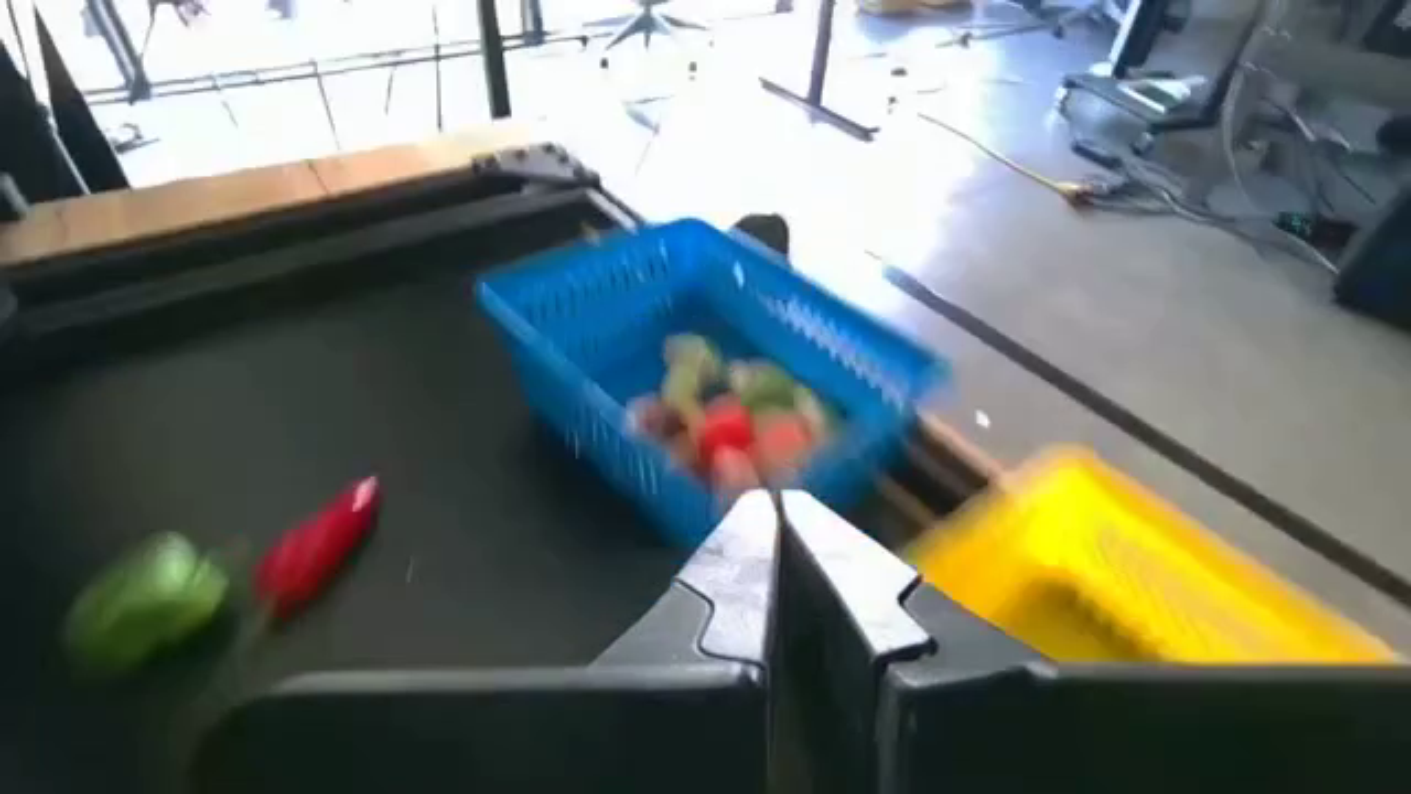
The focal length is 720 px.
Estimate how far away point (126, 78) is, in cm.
274.7
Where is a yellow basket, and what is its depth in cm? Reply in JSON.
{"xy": [1123, 561], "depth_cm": 21.3}
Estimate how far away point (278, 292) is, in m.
0.359
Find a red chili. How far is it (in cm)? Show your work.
Pixel: (322, 541)
Opposite edges: (265, 601), (380, 485)
Apparent span = √((380 - 265)² + (601 - 485)²) = 163 px
True span ≈ 5.4 cm
Distance = focal length · true span / apparent span = 720 · 5.4 / 163 = 23.9 cm
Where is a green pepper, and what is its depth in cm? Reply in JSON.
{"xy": [144, 596], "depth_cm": 21.3}
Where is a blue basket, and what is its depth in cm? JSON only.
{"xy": [706, 398], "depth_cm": 29.7}
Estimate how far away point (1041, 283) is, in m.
2.124
